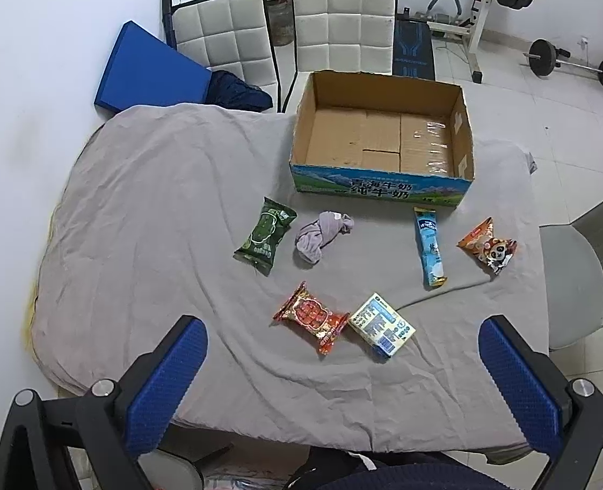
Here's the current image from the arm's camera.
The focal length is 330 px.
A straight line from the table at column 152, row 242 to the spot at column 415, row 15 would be 85 inches long.
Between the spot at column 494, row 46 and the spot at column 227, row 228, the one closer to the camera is the spot at column 227, row 228.
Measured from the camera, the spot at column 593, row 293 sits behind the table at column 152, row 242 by 4 inches.
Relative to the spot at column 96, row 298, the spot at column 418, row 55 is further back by 36 inches.
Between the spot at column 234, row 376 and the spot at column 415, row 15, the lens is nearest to the spot at column 234, row 376.
